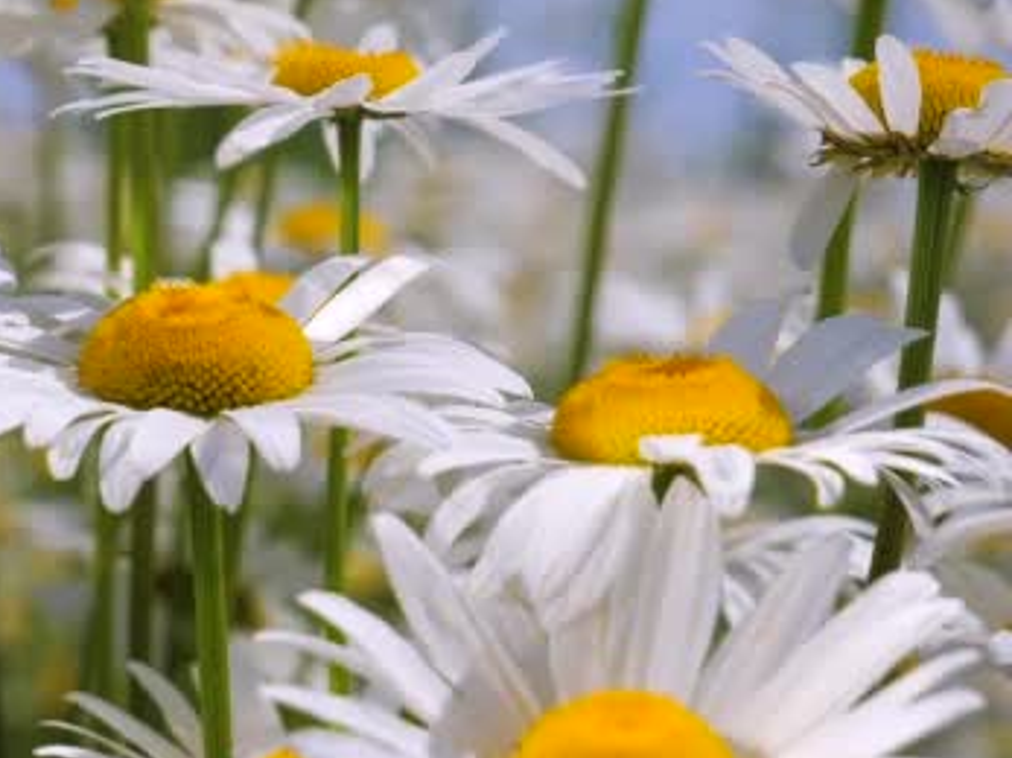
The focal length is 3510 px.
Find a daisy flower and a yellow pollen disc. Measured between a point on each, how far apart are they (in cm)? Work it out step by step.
Daisy flower: pixel (208, 380), depth ≈ 27.3 cm
Yellow pollen disc: pixel (666, 409), depth ≈ 27.0 cm
Gap in the image plane ≈ 3.5 cm
Depth gap = 27.3 - 27.0 = 0.3 cm
Distance = √(gap in the image plane² + depth gap²) = √(3.5² + 0.3²) = 3.5 cm
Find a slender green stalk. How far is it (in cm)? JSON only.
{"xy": [610, 147], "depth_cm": 42.5}
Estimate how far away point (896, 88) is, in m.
0.292
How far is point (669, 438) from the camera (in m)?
0.265
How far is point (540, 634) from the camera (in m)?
0.255
